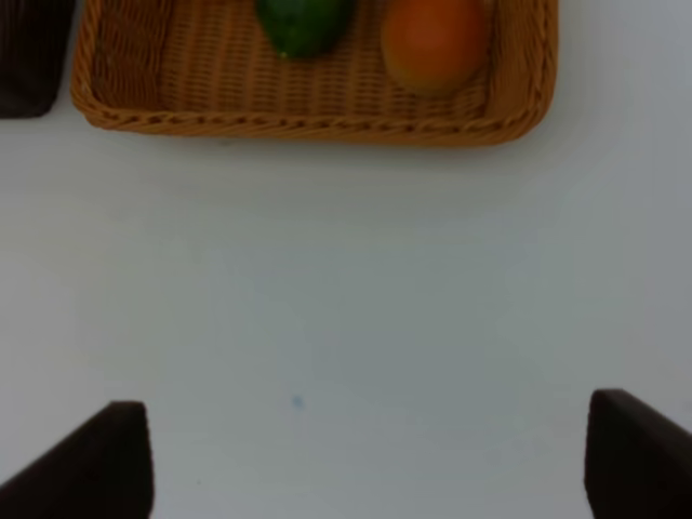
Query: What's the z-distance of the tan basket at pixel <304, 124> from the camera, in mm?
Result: 386 mm
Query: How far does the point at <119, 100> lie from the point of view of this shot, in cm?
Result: 43 cm
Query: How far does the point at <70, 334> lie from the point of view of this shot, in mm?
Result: 443 mm
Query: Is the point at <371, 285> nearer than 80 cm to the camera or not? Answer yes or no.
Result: Yes
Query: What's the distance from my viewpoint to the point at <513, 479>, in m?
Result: 0.38 m
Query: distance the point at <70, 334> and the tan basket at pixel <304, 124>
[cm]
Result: 21 cm
